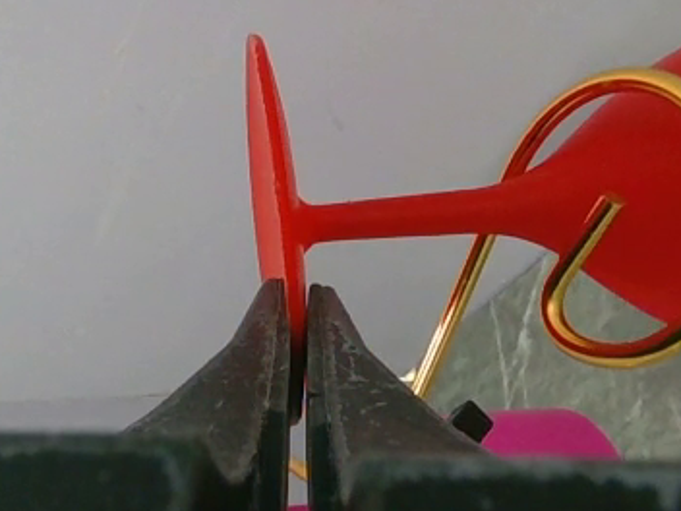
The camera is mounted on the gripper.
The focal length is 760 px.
which is nearer, the surface at <445, 446> or the surface at <287, 20>
Format: JSON
Answer:
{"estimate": "surface at <445, 446>"}
Of the surface at <24, 330> and the surface at <2, 262>, which one is farther from the camera? Format: JSON
Answer:
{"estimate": "surface at <24, 330>"}
depth from camera for the surface at <14, 208>
I need it in millimeters. Format: JSON
Answer:
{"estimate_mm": 373}
How far does the camera sit from the surface at <211, 10> in millimeters? Format: JSON
Answer:
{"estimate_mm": 296}
At what distance from the camera does the surface at <113, 333> appear in millimeters? Format: JSON
Answer:
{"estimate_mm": 504}
Could you work out the distance between the surface at <287, 20> and the surface at <14, 208> in millimeters? Format: JSON
Answer:
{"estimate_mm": 172}
